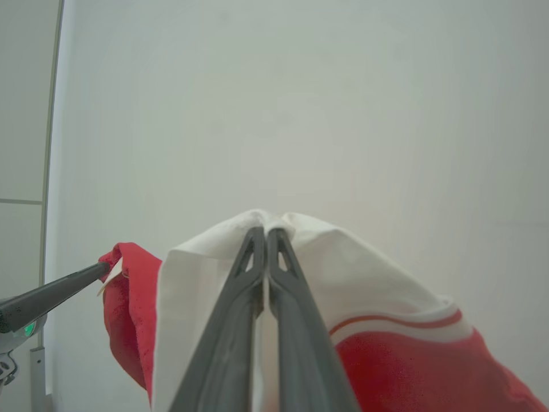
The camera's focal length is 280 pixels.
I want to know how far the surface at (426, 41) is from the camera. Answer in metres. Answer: 0.351 metres
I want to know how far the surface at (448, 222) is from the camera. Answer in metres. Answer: 0.346 metres
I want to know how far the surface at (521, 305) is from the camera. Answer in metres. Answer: 0.312 metres
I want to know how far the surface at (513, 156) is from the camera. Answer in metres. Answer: 0.308 metres
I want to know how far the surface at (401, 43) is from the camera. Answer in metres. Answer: 0.367 metres
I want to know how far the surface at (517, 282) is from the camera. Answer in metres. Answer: 0.315 metres
